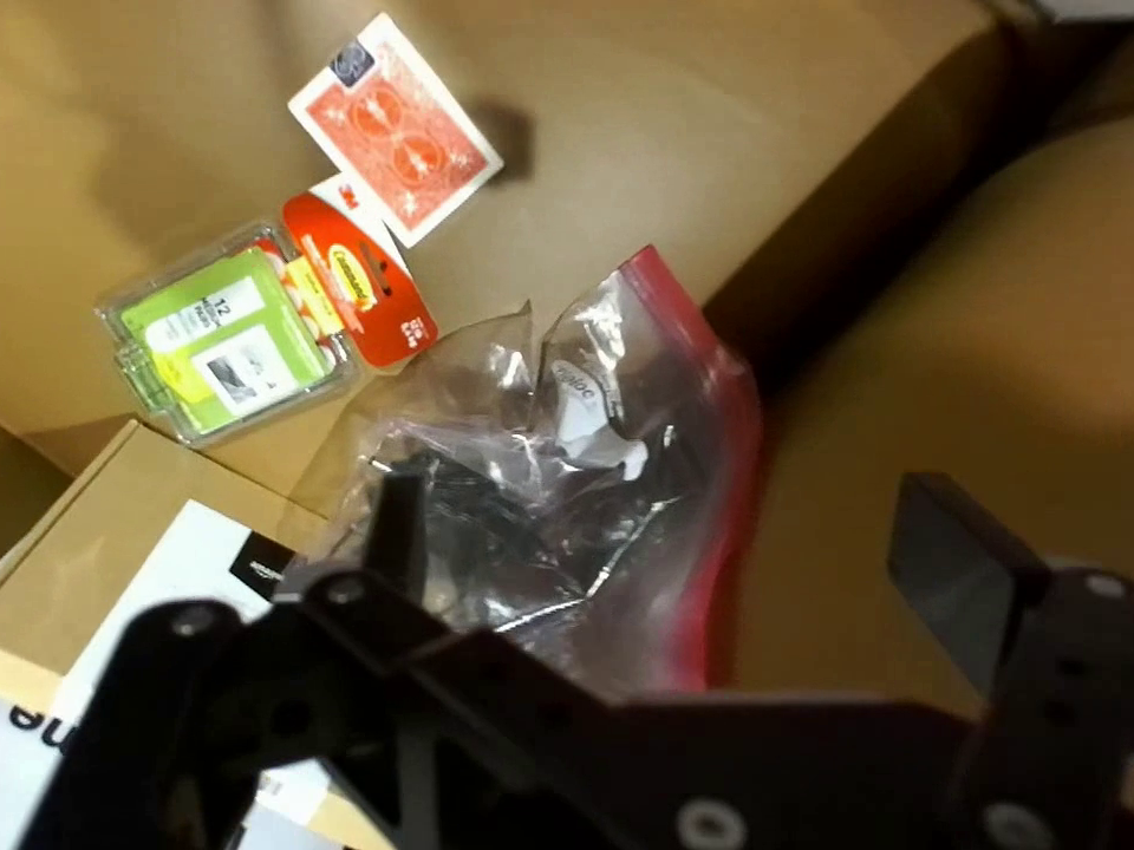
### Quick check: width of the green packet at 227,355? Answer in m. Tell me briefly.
Side to side, the width of the green packet at 227,355 is about 0.114 m.

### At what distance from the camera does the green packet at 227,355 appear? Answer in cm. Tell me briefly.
From the viewpoint of this photo, the green packet at 227,355 is 48.5 cm away.

